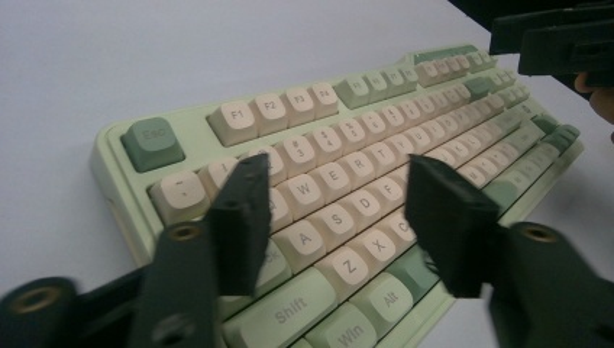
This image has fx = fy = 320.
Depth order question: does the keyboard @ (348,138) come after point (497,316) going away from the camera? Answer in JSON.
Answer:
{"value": true}
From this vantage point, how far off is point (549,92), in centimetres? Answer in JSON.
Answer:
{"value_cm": 42}
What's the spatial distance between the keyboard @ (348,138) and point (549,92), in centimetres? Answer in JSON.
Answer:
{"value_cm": 41}
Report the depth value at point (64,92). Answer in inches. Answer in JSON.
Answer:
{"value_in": 7}
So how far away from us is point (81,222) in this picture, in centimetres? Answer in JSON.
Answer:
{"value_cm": 13}
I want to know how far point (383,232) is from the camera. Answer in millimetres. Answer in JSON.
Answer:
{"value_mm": 143}
